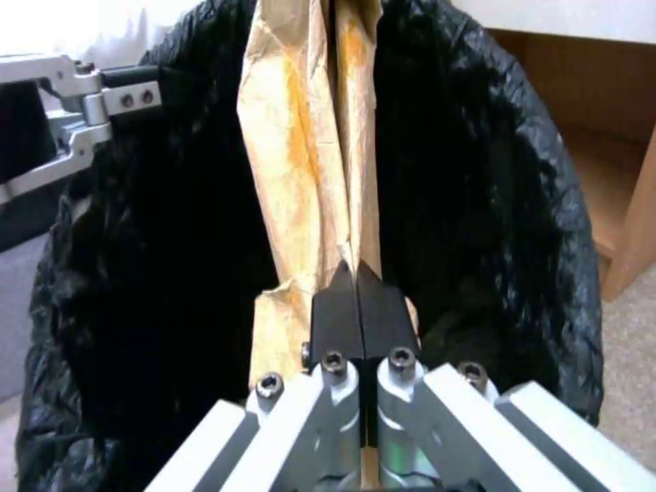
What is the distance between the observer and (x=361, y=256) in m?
0.132

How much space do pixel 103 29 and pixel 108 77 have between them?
299mm

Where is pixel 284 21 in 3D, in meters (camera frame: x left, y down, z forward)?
(0.017, -0.068, 0.138)

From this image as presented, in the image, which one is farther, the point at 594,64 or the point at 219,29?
the point at 594,64

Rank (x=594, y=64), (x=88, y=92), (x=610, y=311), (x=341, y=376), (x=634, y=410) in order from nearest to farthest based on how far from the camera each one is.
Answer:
(x=341, y=376), (x=88, y=92), (x=634, y=410), (x=610, y=311), (x=594, y=64)

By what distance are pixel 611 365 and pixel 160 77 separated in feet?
1.845

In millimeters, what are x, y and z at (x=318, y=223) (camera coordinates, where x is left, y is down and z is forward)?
(3, -6, 132)

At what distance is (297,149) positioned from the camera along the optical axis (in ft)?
0.442

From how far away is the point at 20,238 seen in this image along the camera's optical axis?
49.6 centimetres

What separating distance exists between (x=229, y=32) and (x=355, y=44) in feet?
0.399

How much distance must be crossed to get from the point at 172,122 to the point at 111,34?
287 mm

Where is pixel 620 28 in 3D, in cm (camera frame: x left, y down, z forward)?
(-34.7, -19.1, 39.8)

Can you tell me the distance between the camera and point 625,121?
2.204ft

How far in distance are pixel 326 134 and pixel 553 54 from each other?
0.853m

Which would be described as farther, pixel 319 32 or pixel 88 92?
pixel 88 92

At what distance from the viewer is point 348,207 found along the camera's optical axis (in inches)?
5.24

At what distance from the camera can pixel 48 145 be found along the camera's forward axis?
0.558 ft

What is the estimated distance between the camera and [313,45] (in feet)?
0.429

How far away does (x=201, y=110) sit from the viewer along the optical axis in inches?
9.18

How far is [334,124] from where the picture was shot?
0.132 metres

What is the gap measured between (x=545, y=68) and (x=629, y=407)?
1.984 feet

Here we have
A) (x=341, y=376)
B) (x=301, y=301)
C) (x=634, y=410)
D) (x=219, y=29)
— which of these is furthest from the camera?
(x=634, y=410)

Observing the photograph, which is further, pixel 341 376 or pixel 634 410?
pixel 634 410
